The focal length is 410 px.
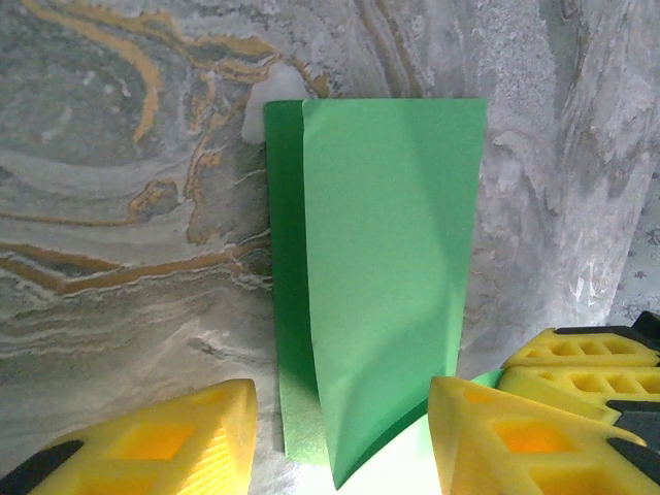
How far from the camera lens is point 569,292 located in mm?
337

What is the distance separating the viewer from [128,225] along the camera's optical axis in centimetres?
7.2

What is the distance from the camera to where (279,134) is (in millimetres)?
85

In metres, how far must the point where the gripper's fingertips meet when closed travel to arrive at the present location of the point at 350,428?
0.031

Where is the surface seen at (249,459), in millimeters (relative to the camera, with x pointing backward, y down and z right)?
(-87, 46, -19)

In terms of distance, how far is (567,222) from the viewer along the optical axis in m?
0.276

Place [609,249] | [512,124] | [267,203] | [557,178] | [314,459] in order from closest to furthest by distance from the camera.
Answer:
[267,203], [314,459], [512,124], [557,178], [609,249]

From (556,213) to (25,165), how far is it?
269 millimetres

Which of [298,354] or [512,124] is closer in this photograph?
[298,354]

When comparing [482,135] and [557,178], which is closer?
[482,135]

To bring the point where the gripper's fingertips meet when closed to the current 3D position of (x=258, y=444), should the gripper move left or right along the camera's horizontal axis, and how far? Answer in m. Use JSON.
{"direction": "left", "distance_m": 0.022}

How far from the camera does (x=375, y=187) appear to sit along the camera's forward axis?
0.333 feet

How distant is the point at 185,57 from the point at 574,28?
0.206 metres

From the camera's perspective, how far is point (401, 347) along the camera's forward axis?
0.129 metres

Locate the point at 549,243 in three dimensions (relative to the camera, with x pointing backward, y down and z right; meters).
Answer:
(-0.259, -0.003, 0.138)

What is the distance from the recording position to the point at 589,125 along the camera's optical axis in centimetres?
25.6

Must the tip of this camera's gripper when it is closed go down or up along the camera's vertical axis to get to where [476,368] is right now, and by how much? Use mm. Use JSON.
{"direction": "down", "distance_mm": 31}

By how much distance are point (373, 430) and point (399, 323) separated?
0.036 meters

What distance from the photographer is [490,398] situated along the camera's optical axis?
77 millimetres

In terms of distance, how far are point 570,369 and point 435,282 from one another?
7.7 cm

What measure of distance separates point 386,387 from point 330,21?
10.4cm

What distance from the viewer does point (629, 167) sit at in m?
0.386

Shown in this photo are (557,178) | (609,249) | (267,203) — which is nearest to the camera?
(267,203)

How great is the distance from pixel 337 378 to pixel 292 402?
0.55 inches

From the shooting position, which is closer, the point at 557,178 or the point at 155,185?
the point at 155,185

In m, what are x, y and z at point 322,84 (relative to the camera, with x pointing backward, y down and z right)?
(-0.095, -0.038, -0.003)

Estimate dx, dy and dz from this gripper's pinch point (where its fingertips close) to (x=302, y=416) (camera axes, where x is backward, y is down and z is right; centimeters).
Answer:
(-1.8, 1.1, -1.0)
